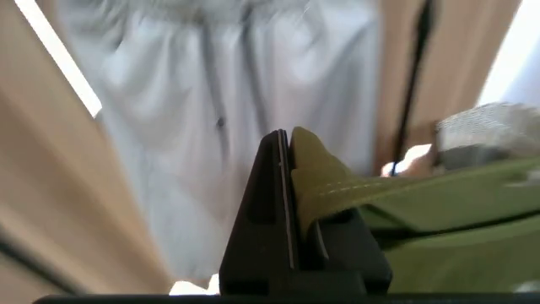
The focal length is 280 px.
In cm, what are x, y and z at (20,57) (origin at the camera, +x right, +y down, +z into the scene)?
(-37.2, -14.2, 42.5)

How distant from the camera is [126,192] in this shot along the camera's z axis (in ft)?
2.123

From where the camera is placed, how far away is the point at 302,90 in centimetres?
22.7

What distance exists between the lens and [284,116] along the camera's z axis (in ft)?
0.833

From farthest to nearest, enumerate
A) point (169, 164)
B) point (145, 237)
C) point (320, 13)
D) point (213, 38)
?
point (145, 237), point (169, 164), point (213, 38), point (320, 13)

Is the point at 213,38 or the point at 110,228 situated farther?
the point at 110,228

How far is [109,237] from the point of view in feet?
2.328

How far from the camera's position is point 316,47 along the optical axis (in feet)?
0.681

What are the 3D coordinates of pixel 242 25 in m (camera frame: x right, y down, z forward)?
(-0.019, -0.105, 0.234)

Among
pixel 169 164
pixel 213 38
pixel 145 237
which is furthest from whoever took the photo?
pixel 145 237

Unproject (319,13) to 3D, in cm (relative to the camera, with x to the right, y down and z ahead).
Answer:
(3.9, -9.8, 19.8)

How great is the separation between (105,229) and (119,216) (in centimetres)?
4.2

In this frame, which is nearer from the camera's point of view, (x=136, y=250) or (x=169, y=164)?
(x=169, y=164)

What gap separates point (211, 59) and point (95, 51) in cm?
20.3

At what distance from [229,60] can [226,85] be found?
0.091 ft

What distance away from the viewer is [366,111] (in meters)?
0.231

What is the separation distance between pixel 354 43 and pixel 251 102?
11.8 centimetres

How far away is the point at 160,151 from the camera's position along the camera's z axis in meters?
0.459

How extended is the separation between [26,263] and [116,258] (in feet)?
1.284

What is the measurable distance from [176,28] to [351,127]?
19.7 cm

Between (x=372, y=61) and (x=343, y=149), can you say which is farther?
(x=343, y=149)

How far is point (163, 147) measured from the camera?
444 mm

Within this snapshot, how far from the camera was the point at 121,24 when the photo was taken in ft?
1.049
